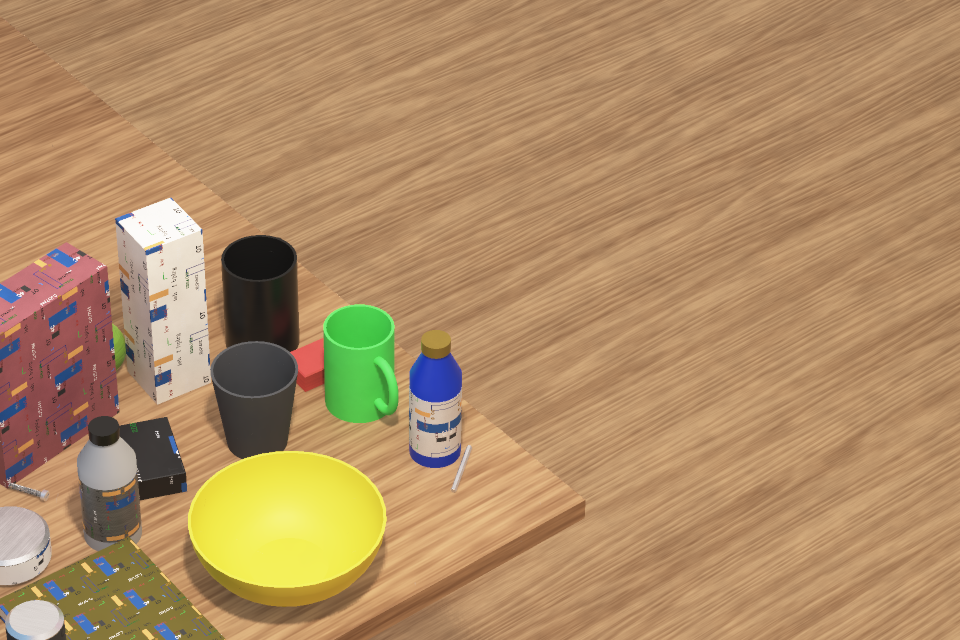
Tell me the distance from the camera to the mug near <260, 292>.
299 centimetres

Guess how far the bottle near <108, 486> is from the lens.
277 centimetres

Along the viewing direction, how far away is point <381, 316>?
297 centimetres

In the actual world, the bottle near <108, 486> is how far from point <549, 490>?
46 centimetres

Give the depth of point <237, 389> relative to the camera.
295 centimetres

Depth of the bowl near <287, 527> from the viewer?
285 centimetres

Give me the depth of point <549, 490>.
291 centimetres

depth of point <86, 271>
286 centimetres

